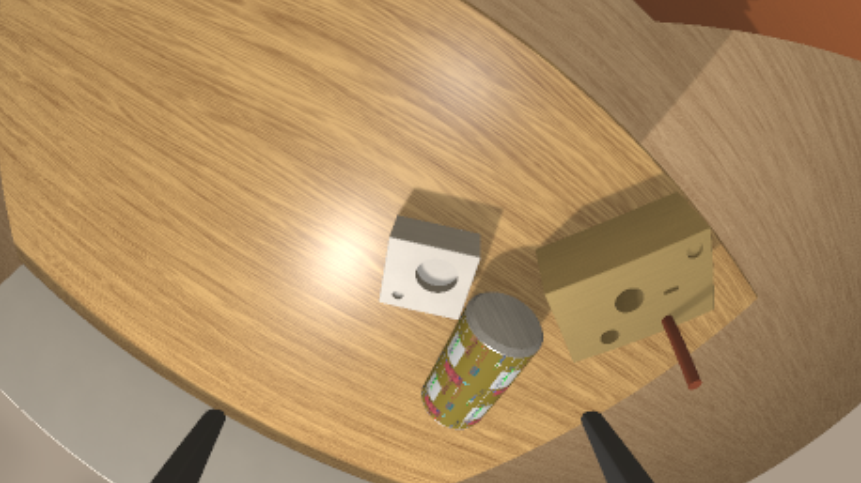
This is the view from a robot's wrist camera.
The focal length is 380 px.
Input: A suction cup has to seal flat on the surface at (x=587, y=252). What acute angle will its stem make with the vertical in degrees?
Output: About 90°
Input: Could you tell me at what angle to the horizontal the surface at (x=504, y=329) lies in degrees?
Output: About 90°
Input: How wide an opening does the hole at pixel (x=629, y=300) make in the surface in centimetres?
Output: About 2.2 centimeters
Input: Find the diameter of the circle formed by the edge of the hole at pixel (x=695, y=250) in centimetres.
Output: About 1.3 centimeters
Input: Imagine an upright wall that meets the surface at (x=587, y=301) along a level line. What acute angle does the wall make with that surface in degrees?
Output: About 90°
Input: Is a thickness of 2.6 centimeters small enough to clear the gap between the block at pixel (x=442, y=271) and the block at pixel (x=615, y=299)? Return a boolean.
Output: True
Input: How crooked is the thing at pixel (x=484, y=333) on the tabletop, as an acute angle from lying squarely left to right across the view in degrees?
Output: About 73°
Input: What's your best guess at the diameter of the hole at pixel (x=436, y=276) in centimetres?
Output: About 3.0 centimeters
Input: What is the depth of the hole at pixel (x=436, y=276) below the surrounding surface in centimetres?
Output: About 0.8 centimeters
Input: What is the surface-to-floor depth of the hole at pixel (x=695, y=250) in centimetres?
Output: About 0.4 centimeters
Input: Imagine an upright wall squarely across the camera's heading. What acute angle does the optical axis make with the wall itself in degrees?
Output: About 33°
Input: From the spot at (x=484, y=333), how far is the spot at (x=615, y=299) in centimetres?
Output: About 9.5 centimeters
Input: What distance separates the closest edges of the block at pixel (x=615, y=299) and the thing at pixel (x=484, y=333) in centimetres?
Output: About 1.6 centimeters
